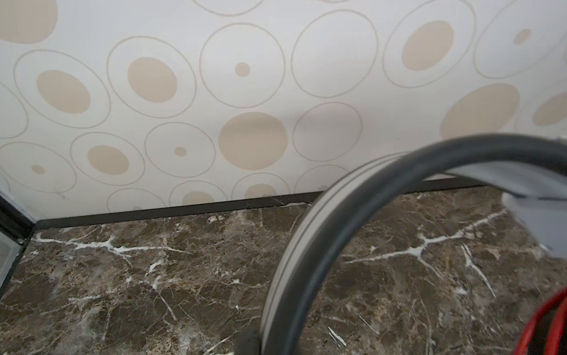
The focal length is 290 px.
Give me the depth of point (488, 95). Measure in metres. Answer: 0.421m or so.
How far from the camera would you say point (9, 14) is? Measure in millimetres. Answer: Estimated at 279mm.
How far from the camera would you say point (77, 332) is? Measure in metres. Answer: About 0.366m.
